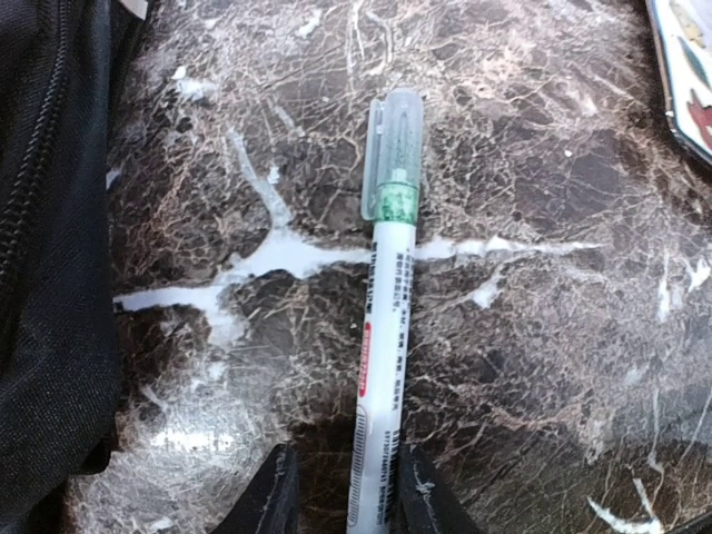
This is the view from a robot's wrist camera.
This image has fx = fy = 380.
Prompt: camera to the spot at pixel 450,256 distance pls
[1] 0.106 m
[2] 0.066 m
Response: [1] 0.106 m

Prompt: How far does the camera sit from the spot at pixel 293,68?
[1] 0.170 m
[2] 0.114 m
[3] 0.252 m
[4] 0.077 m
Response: [2] 0.114 m

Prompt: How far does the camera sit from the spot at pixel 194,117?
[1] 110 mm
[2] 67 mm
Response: [1] 110 mm

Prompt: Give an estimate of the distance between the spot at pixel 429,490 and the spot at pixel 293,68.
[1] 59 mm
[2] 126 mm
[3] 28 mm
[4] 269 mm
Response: [2] 126 mm

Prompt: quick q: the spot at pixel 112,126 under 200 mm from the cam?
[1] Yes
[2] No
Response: [1] Yes

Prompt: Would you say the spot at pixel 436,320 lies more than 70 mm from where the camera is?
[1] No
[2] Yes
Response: [2] Yes

